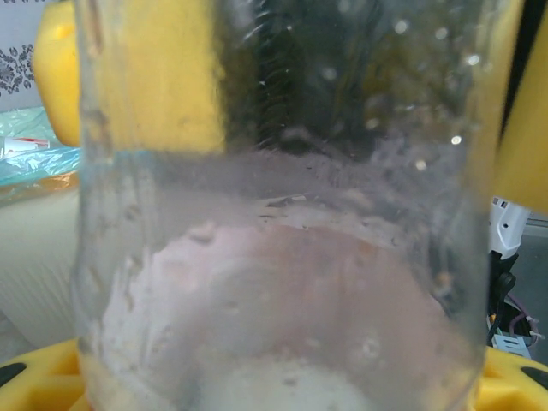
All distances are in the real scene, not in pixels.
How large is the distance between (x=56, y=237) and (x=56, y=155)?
0.316 feet

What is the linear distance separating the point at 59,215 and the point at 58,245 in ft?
0.135

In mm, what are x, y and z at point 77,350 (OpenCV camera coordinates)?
(-40, 30, 70)

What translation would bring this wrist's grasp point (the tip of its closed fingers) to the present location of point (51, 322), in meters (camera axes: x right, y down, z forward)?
(-0.294, 0.120, 0.358)

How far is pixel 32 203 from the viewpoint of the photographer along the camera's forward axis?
1.133 feet

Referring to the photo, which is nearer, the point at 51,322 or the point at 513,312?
the point at 51,322

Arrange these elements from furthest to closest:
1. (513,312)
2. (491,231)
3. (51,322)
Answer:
(513,312), (51,322), (491,231)

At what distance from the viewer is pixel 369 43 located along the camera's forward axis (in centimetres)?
7.1

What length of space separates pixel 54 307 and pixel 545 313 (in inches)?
28.82

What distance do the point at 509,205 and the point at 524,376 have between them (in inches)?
16.81

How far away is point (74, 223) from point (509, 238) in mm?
522

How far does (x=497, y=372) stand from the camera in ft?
0.203

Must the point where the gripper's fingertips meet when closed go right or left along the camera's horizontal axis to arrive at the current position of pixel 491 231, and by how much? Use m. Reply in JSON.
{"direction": "right", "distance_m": 0.283}

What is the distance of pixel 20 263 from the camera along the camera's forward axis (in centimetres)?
38.4

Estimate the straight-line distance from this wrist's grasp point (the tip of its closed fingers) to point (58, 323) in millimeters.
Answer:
477

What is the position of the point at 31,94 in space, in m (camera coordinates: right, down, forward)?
(-0.446, -0.214, 0.626)

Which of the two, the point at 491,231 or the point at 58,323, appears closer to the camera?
the point at 491,231

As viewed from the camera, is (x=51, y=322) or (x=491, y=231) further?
(x=51, y=322)

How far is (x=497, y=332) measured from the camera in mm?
512

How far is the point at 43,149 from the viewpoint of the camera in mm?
343

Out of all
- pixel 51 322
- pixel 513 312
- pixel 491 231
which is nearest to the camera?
pixel 491 231

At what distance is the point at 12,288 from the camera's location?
40.7 centimetres

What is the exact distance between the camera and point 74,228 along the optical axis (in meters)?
0.386

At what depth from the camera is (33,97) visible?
2.069 feet

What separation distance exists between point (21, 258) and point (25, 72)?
418mm

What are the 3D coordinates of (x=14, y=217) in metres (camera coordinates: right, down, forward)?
(-0.265, 0.009, 0.347)
